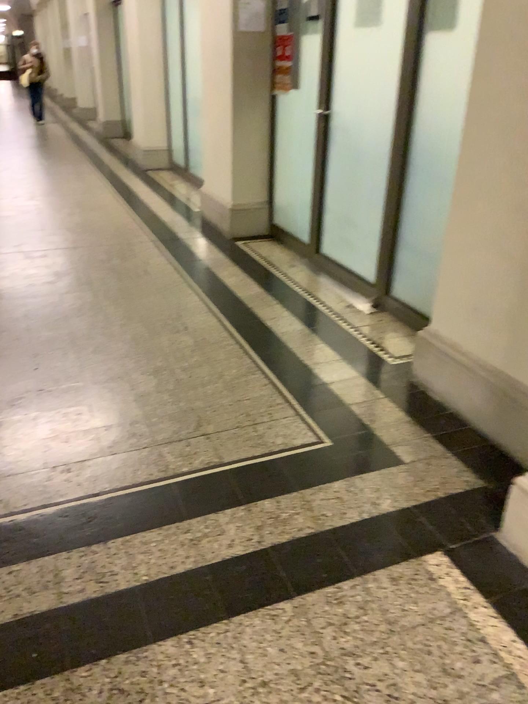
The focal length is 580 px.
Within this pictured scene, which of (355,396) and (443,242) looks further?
(355,396)

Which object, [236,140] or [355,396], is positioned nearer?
[355,396]

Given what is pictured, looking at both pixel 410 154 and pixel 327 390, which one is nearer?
pixel 327 390

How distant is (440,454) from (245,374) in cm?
97

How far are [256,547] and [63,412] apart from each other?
43.3 inches

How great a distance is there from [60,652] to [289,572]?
2.09 feet

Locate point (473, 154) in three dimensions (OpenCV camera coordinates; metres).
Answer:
(0.79, -0.71, 2.18)

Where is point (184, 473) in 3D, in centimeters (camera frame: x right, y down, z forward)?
(-28, 46, 209)

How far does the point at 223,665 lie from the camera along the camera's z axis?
55.3 inches

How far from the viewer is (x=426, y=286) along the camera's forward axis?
3141 millimetres

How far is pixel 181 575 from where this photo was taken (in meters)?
1.67

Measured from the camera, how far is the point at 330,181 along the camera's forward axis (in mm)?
4133

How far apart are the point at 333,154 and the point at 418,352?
195 centimetres

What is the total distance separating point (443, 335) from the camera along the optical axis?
2.56 metres

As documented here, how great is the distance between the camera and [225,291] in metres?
3.77

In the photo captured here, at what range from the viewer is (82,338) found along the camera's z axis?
10.2 feet

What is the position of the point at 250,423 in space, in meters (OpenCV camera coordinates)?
(-0.05, 0.32, 2.39)

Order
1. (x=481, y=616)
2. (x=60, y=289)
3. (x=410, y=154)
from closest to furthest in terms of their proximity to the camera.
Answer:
(x=481, y=616) < (x=410, y=154) < (x=60, y=289)

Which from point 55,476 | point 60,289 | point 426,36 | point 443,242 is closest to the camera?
point 55,476

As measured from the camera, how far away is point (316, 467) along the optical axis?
2.15 metres

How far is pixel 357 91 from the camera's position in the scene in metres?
3.54

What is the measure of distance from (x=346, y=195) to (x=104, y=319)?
1.76 metres

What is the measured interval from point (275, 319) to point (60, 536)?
186cm
